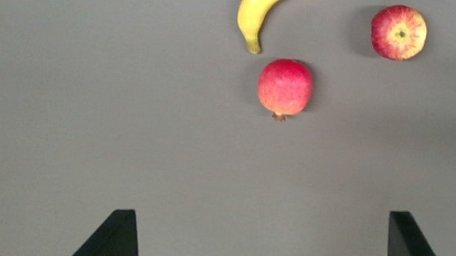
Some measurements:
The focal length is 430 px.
- From the tips of the fingers, how far forward along the approach axis is the apple located at column 400, row 31?
(a) 953 millimeters (b) 614 millimeters (c) 395 millimeters
- (c) 395 millimeters
- In image terms, is the apple located at column 400, row 31 left of the end effector?
(a) Yes (b) No
- (b) No
- wrist camera vertical offset from the tool axis to the apple located at column 400, row 31
(a) up: 80 millimeters (b) down: 80 millimeters
- (a) up: 80 millimeters
